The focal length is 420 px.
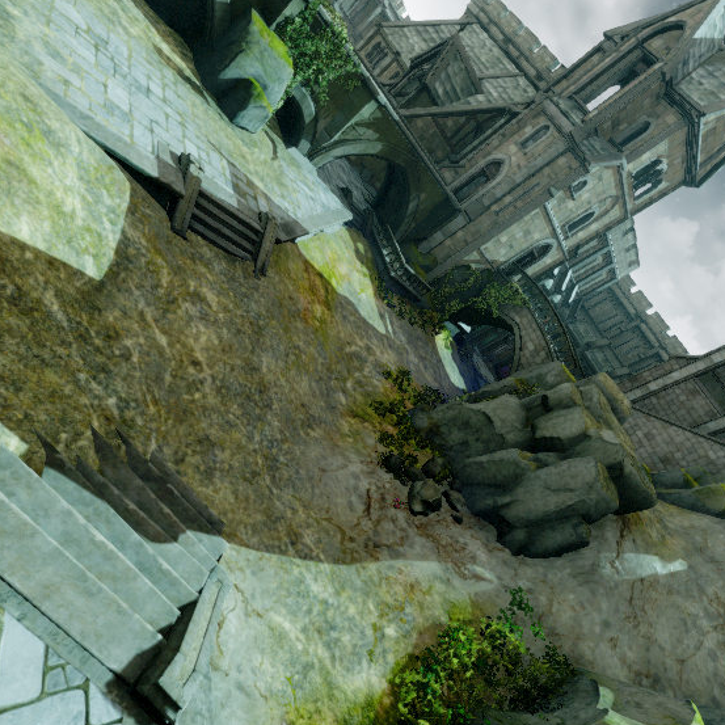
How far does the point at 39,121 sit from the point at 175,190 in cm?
325

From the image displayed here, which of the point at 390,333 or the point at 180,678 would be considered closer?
the point at 180,678

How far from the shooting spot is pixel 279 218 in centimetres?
1636

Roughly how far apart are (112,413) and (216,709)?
516 cm

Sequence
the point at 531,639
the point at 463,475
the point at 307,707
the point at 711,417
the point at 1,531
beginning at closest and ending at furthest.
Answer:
the point at 1,531 < the point at 307,707 < the point at 531,639 < the point at 463,475 < the point at 711,417

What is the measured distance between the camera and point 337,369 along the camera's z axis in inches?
673

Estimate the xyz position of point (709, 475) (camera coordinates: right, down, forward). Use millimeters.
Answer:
(16889, 5525, 20053)

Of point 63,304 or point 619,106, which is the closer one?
point 63,304

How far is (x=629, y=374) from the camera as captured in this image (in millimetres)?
39928

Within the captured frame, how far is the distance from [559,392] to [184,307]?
45.5ft

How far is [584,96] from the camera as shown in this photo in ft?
89.0

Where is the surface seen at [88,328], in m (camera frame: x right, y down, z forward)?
(-5.22, -0.63, 8.06)

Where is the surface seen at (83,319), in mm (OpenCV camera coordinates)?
(-5297, -798, 8038)

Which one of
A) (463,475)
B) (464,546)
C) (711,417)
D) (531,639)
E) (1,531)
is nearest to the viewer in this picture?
(1,531)

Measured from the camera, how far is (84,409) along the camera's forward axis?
23.1 ft

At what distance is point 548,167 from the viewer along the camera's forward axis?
89.0ft

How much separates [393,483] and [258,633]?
22.4 ft

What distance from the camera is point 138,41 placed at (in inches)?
570

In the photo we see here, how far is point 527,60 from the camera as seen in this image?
34.4 meters

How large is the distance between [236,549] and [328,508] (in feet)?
11.1

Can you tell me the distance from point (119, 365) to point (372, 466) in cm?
823

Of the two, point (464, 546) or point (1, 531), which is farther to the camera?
point (464, 546)

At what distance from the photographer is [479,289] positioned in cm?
3077
